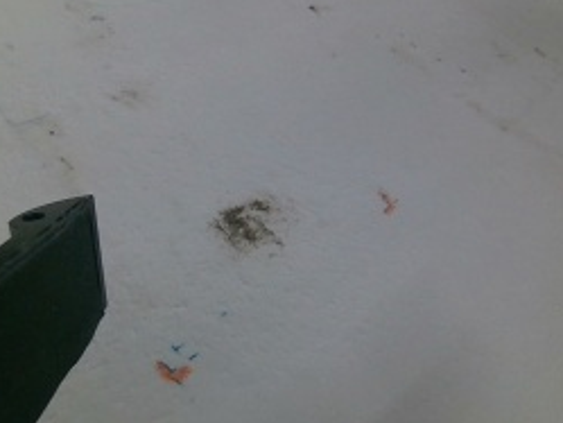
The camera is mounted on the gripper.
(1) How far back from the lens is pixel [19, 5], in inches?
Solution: 8.3 inches
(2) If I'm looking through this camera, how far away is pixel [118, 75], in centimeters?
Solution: 19.6 centimeters
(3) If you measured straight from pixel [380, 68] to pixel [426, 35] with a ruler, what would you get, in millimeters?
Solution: 57 millimeters
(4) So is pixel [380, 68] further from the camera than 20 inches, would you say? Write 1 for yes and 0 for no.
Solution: 0
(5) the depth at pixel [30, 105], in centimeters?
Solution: 17.5 centimeters
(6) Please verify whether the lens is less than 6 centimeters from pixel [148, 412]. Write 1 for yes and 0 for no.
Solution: 0
